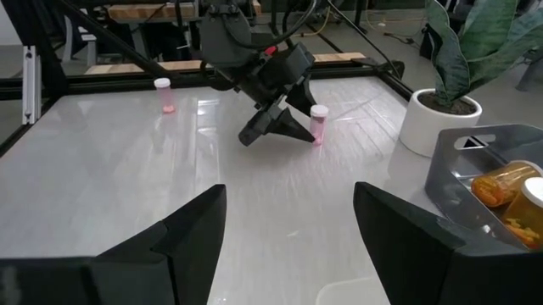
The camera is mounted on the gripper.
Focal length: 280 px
Along where the gripper points, the separation between its tips and the white cap seen at (x=319, y=110) is 32 cm.
To center on the white cap seen at (x=319, y=110), the arm must translate right.
